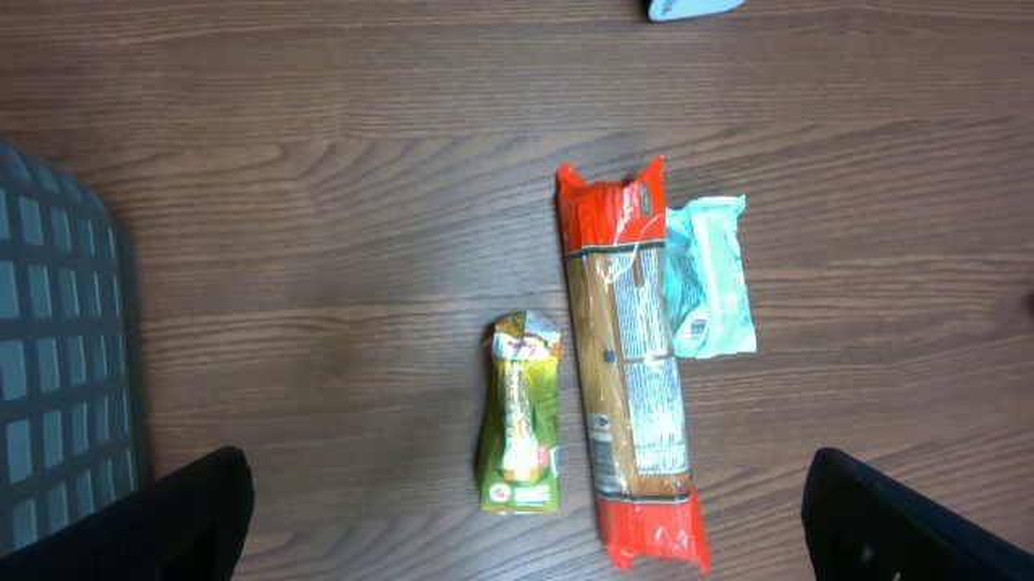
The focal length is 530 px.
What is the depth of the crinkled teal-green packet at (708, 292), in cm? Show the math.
Real size ≈ 12.1 cm
Endpoints: (701, 199), (713, 355)
Size in pixels = √((713 - 701)² + (355 - 199)²) = 156 px
Distance = focal length × real size / size in pixels = 530 × 12.1 / 156 = 41.1 cm
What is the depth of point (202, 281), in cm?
37.7
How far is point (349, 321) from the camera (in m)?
0.39
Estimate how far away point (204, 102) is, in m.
0.38
